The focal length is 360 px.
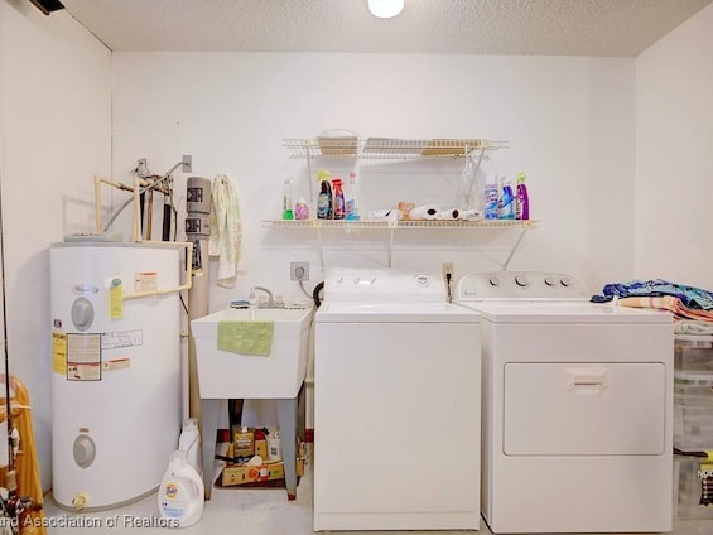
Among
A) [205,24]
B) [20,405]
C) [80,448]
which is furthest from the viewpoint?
[205,24]

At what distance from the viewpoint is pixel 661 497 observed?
1.32 meters

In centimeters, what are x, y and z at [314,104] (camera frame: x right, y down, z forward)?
(-24, -93, 202)

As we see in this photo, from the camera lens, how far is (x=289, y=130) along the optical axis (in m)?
2.02

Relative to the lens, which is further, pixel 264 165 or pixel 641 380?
pixel 264 165

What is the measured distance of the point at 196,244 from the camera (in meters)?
1.87

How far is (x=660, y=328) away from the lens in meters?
1.30

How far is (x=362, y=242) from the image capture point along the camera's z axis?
2047 millimetres

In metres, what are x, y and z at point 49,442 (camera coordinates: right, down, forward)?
(-1.38, 0.79, 1.59)

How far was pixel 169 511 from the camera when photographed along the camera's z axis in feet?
4.54

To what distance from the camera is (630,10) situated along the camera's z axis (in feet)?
5.57

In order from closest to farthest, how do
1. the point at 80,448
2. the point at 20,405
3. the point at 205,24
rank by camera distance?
the point at 20,405 < the point at 80,448 < the point at 205,24

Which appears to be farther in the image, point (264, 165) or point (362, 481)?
point (264, 165)

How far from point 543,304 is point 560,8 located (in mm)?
1395

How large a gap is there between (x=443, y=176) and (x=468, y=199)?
0.20 meters

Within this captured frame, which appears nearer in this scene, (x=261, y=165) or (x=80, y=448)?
(x=80, y=448)

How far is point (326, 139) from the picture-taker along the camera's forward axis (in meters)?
1.78

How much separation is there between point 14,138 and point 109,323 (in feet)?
2.85

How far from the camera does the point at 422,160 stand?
6.70 feet

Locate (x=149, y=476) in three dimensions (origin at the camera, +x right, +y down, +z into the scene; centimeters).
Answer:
(-89, 89, 151)

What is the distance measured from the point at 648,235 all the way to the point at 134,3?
2889mm

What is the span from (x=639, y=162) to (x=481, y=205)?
94 centimetres

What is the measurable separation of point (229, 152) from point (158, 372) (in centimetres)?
122
